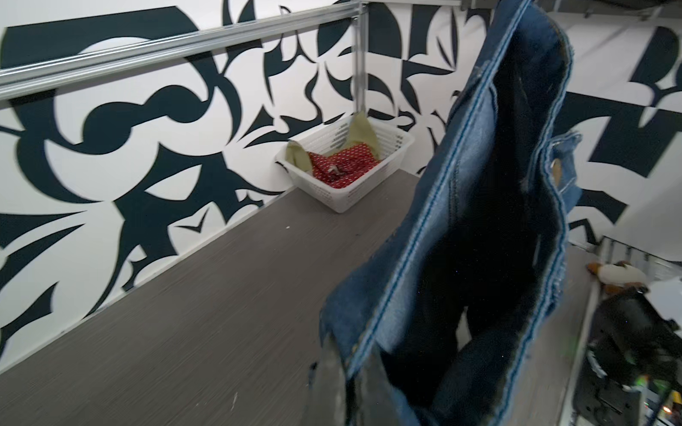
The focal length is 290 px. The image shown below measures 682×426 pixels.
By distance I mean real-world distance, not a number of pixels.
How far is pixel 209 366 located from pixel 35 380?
28.7cm

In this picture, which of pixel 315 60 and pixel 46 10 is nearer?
pixel 46 10

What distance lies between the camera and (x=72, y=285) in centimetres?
57.8

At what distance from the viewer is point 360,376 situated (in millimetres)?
76

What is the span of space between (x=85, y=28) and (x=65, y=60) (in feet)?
0.182

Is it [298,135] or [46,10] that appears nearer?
[46,10]

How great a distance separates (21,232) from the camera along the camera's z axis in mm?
490

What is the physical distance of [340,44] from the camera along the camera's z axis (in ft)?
2.670

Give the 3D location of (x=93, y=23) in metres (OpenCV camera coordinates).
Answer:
(-0.388, -0.278, 0.432)

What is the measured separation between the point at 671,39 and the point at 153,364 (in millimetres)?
1009

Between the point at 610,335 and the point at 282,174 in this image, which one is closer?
the point at 610,335

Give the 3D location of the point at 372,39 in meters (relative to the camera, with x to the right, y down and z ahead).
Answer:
(0.095, -0.489, 0.819)

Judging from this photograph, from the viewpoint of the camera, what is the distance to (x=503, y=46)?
0.108 meters

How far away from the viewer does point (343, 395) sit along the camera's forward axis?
0.070 metres

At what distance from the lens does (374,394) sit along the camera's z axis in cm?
7.0

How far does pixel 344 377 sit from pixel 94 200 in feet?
2.173

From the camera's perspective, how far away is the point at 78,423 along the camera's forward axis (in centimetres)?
46.6
